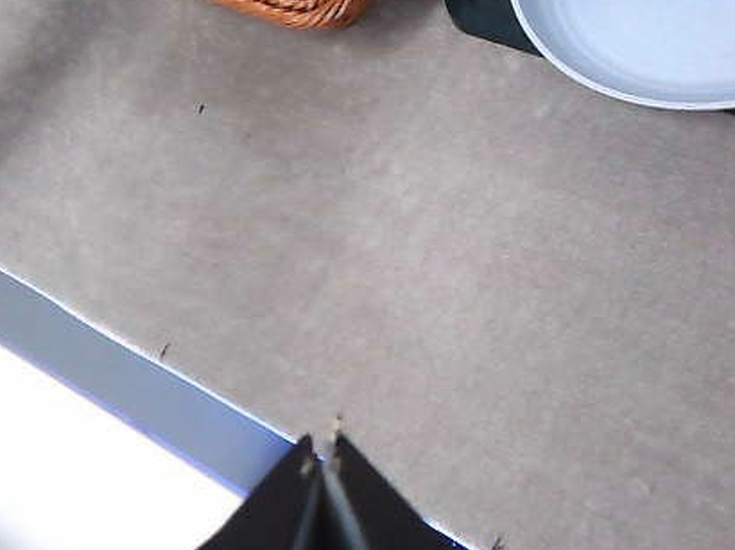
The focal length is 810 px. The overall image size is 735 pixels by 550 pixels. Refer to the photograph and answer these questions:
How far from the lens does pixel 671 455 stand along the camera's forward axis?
360 mm

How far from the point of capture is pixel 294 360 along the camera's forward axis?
0.44m

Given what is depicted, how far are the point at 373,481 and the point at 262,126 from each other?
402 mm

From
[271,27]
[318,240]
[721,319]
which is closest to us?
[721,319]

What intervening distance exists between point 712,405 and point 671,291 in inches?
2.15

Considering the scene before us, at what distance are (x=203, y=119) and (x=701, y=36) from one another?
0.929 feet

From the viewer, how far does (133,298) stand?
0.48 metres

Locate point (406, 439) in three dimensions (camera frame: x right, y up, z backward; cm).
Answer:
(1.9, -8.3, -40.2)

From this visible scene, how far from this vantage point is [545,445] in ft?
1.24

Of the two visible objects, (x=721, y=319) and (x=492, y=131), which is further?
(x=492, y=131)

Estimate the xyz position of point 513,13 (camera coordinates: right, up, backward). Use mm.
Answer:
(78, 141, -447)

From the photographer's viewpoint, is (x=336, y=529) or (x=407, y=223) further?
(x=407, y=223)

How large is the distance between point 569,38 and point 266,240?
0.636ft

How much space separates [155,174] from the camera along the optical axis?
0.51 metres

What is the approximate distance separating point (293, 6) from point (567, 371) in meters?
0.23

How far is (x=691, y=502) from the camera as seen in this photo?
352mm

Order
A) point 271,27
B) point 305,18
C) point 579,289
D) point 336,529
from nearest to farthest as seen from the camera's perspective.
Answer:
point 336,529 → point 579,289 → point 305,18 → point 271,27

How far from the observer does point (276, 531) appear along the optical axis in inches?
3.71

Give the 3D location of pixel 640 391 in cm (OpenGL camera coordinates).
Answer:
(12.3, -5.3, -37.2)

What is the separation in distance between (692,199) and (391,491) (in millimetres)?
325

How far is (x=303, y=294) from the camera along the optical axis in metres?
0.45

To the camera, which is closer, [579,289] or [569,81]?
[579,289]

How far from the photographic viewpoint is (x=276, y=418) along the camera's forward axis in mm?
429
